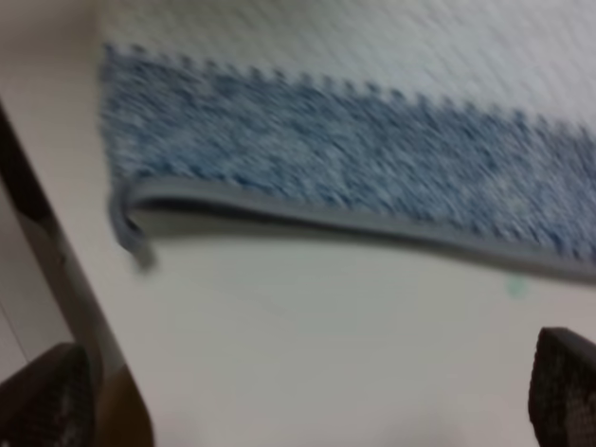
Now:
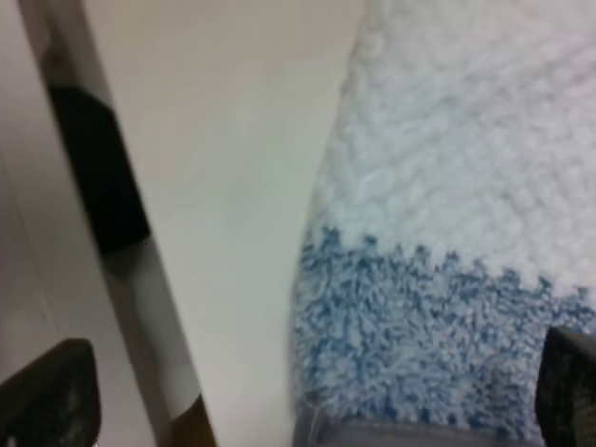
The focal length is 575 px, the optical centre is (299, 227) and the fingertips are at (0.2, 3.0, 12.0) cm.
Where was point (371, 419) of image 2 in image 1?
[155, 172]
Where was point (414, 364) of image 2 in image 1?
[190, 141]
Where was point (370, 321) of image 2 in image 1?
[152, 112]
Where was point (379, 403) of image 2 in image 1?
[160, 163]
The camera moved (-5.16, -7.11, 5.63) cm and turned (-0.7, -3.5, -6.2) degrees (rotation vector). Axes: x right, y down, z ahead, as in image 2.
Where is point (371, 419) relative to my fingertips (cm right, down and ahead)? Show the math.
Match in image 1: (155, 172)
Lens distortion: small
With the camera's turn undone = (155, 172) rotated by (0.7, 3.5, 6.2) degrees = (199, 152)
Parallax in y = 152 - 419 = -267 px
Pixels from centre = 152 - 227 = -75 px
Depth = (focal length * move down - pixels from centre * move ahead) / parallax = (575 * (-7.11) - (-75) * 5.63) / (-267) = (-4088.25 - (-422.25)) / (-267) = -3666 / (-267) = 13.7 cm
Right of the camera = (x - centre x) * depth / focal length = (371 - 299) * 13.7 / 575 = 1.7 cm
Down from the camera = (y - centre y) * depth / focal length = (419 - 227) * 13.7 / 575 = 4.6 cm
Offset = (right, down, depth) - fingertips = (1.7, 4.6, 13.7) - (0.2, 3.0, 12.0) = (1.5, 1.6, 1.7) cm
Between the fingers? no
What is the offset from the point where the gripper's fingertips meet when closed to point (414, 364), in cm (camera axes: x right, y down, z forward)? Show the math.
Match in image 1: (190, 141)
Lens distortion: small
With the camera's turn undone = (190, 141) rotated by (0.7, 3.5, 6.2) degrees = (236, 125)
Parallax in y = 125 - 364 = -239 px
Pixels from centre = 125 - 227 = -102 px
Depth = (focal length * move down - pixels from centre * move ahead) / parallax = (575 * (-7.11) - (-102) * 5.63) / (-239) = (-4088.25 - (-574.26)) / (-239) = -3513.99 / (-239) = 14.7 cm
Right of the camera = (x - centre x) * depth / focal length = (414 - 299) * 14.7 / 575 = 2.9 cm
Down from the camera = (y - centre y) * depth / focal length = (364 - 227) * 14.7 / 575 = 3.5 cm
Offset = (right, down, depth) - fingertips = (2.9, 3.5, 14.7) - (0.2, 3.0, 12.0) = (2.7, 0.5, 2.7) cm
Between the fingers? no
